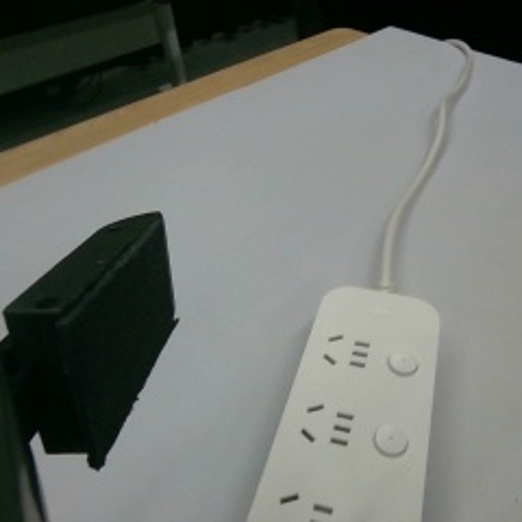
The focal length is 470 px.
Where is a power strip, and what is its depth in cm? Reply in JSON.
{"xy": [346, 468], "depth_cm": 20.5}
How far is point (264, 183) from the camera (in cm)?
41.4
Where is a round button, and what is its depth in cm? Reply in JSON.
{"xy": [390, 440], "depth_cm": 21.3}
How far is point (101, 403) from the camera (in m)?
0.075
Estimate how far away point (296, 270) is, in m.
0.335
